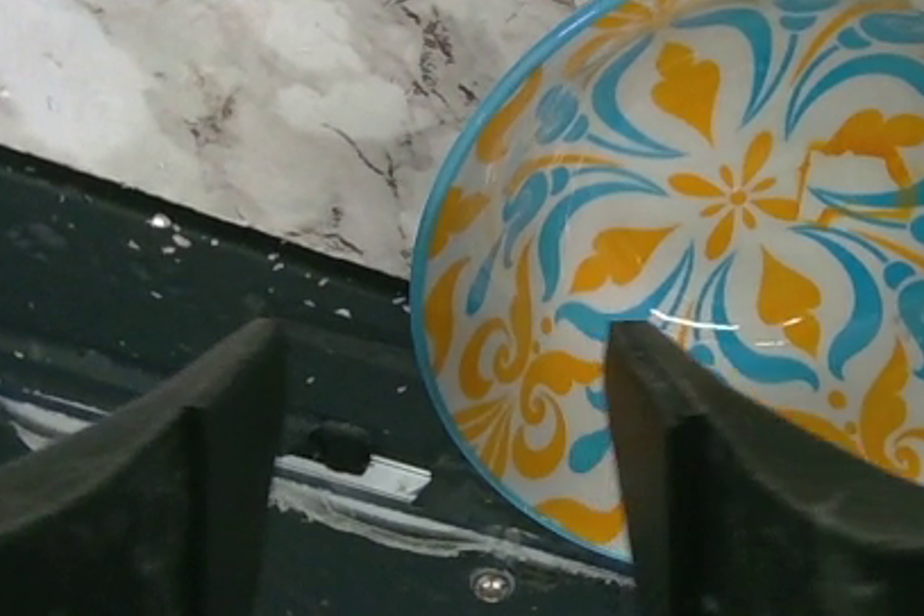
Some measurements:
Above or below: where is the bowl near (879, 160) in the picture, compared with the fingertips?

Above.

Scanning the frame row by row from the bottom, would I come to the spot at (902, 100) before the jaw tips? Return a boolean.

False.

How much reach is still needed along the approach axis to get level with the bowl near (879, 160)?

39 millimetres.

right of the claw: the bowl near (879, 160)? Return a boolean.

True

